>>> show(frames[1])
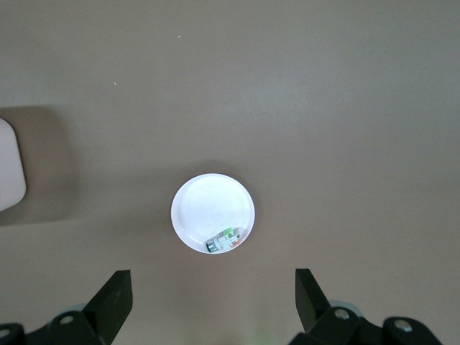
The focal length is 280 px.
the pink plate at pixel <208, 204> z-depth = 0.624 m
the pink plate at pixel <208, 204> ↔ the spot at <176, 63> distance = 0.310 m
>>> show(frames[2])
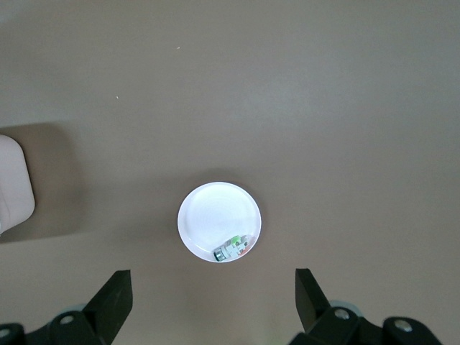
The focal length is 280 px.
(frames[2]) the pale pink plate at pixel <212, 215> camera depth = 0.623 m
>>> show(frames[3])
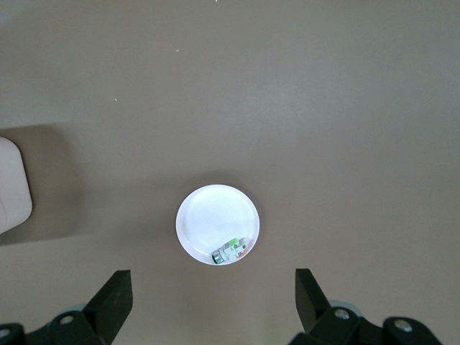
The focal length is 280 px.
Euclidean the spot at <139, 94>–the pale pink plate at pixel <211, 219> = 0.313 m
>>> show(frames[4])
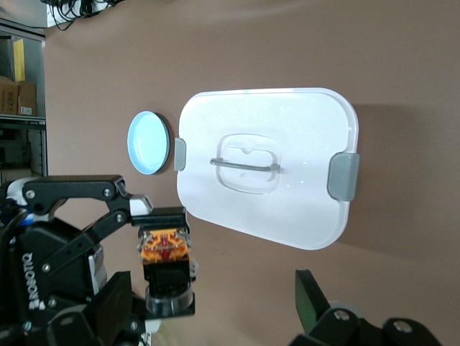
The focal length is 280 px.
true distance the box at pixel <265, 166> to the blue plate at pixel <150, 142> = 0.489 m
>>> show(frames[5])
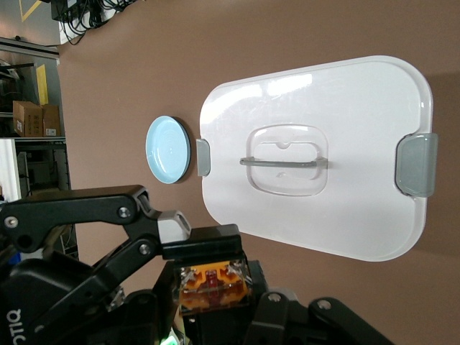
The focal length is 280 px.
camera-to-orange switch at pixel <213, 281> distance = 0.124 m
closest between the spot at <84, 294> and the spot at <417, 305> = The spot at <84, 294>
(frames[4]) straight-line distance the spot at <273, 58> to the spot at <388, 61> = 0.217 m
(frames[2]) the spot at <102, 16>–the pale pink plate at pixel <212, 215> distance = 0.475 m
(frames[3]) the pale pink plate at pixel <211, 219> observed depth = 0.623 m
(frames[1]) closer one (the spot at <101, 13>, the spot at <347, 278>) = The spot at <101, 13>
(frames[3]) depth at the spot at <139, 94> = 0.589 m
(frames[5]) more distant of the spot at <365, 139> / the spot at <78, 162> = The spot at <78, 162>
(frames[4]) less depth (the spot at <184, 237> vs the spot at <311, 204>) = The spot at <184, 237>
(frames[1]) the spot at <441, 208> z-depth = 0.634 m
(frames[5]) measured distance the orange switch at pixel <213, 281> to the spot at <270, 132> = 0.300 m
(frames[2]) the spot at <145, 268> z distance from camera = 0.647 m
